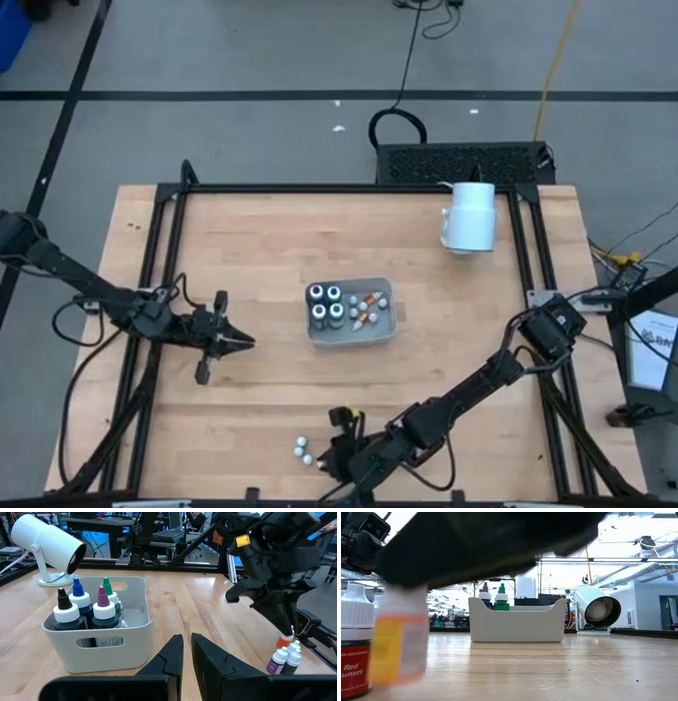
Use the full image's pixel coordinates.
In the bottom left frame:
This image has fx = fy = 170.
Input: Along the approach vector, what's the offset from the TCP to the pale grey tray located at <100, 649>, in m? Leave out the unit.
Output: 0.102
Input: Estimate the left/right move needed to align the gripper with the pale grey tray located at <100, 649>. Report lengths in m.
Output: left: 0.106
